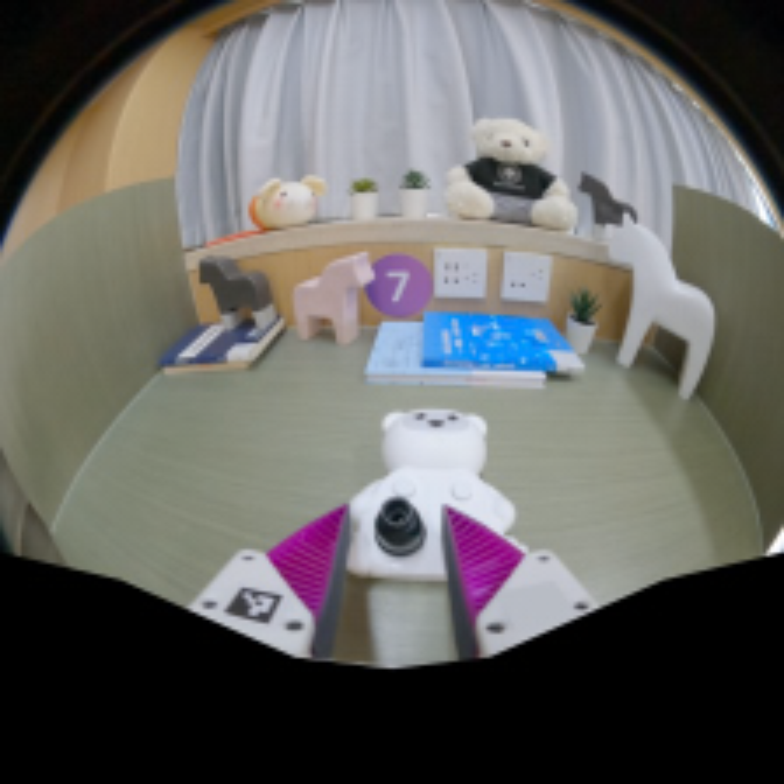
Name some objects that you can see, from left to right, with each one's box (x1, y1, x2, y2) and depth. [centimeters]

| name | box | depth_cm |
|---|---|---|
| blue book | [158, 318, 284, 371] | 46.7 |
| black horse figurine | [200, 256, 276, 329] | 46.3 |
| plush toy | [248, 175, 326, 231] | 47.9 |
| pink horse figurine | [294, 252, 374, 343] | 45.4 |
| white bear figurine | [346, 410, 514, 581] | 22.5 |
| small potted plant | [350, 178, 378, 220] | 52.5 |
| blue book | [364, 322, 546, 388] | 43.1 |
| black cylindrical knob | [374, 497, 427, 556] | 15.7 |
| small potted plant | [399, 172, 430, 220] | 47.9 |
| blue book | [424, 312, 584, 374] | 43.2 |
| white power socket | [434, 248, 486, 298] | 47.2 |
| plush toy | [444, 119, 578, 231] | 43.2 |
| white power socket | [500, 252, 553, 301] | 46.0 |
| small potted plant | [567, 287, 602, 354] | 43.0 |
| black horse figurine | [578, 175, 637, 224] | 41.4 |

